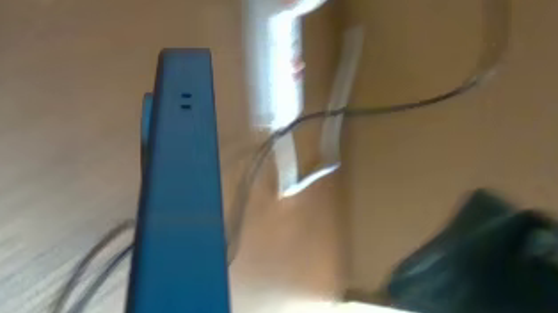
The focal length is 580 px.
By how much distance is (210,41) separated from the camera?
44.6cm

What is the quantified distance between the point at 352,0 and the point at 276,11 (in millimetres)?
420

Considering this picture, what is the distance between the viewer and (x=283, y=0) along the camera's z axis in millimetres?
500

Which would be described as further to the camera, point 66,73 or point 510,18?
point 510,18

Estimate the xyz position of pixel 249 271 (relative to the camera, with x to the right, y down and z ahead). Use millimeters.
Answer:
(-29, 109, 547)

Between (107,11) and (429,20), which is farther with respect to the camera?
(429,20)

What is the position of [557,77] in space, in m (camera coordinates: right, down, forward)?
(0.363, -0.103, 0.833)

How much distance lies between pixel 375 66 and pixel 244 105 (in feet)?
1.458

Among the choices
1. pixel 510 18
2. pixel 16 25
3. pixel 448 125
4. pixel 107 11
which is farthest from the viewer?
pixel 448 125

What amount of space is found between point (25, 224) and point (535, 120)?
2.510 feet

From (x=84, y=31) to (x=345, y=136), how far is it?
654mm

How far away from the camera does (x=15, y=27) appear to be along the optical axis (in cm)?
25.0

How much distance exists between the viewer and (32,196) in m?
0.262

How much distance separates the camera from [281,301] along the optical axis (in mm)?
645

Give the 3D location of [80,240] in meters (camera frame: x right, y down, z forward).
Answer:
(-0.107, 0.045, 0.298)

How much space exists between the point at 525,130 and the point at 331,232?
30.2 cm

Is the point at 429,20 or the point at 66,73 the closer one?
the point at 66,73

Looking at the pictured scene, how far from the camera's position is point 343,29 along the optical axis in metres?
0.876

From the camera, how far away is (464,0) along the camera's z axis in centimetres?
84.7

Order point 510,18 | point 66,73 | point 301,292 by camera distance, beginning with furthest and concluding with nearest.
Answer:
point 510,18 → point 301,292 → point 66,73

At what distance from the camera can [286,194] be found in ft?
2.121

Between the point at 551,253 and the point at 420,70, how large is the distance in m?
0.654

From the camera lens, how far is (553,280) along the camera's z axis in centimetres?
26.5
